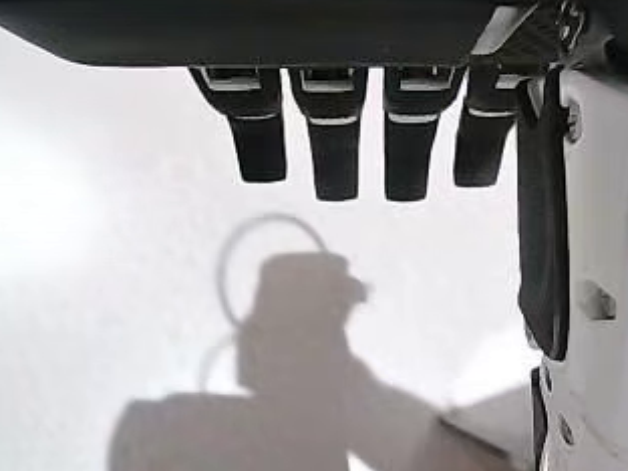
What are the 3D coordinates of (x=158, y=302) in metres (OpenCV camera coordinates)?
(-0.111, 0.049, 0.484)

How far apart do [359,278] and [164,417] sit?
0.549ft

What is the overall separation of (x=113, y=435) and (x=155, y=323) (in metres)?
0.082

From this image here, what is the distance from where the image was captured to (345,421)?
0.459 meters

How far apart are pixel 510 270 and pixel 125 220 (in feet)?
0.932

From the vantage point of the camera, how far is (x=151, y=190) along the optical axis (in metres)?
0.498

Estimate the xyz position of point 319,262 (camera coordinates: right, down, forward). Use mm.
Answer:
(4, 20, 479)

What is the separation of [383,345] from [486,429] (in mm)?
93

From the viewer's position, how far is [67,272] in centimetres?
49.3

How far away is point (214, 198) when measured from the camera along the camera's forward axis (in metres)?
0.494

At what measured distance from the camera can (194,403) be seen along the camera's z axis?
46.9 centimetres

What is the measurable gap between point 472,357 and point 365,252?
10.8 centimetres

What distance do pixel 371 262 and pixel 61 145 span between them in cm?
24.7

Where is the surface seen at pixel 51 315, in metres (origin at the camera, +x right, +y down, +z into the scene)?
(-0.186, 0.057, 0.489)

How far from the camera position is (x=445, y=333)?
463 mm

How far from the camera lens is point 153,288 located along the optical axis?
48.6 centimetres

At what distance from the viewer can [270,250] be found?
484 mm

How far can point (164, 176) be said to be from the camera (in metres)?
0.499
